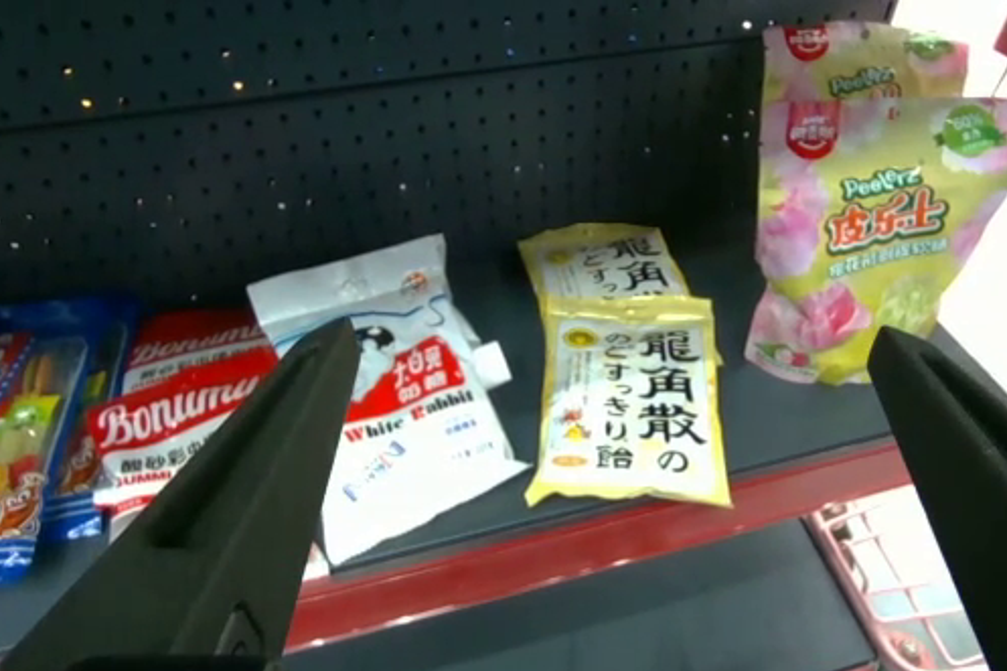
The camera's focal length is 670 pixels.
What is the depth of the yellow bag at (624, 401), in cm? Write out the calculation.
Physical size ≈ 12.2 cm
Endpoints: (544, 401), (716, 401)
Size in pixels = 716 - 544 = 172 px
Depth = focal length * physical size / size in pixels = 670 * 12.2 / 172 = 47.5 cm
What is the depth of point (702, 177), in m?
0.627
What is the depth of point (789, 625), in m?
0.789
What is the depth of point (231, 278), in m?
0.563
